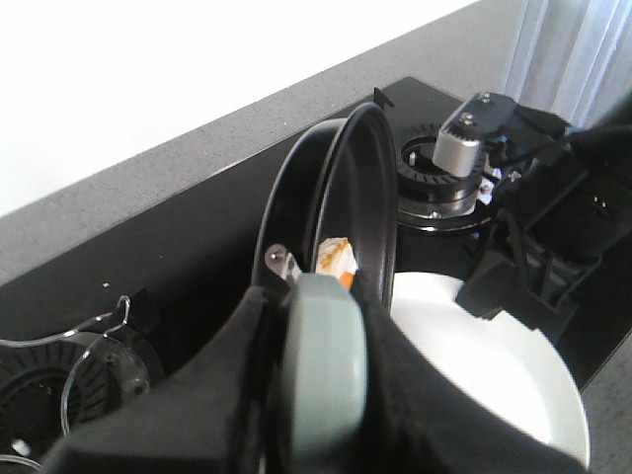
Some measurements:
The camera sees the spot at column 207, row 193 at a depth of 55.2 cm.
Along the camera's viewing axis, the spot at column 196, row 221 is 51.6 cm out.
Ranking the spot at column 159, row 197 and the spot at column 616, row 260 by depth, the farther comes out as the spot at column 159, row 197.
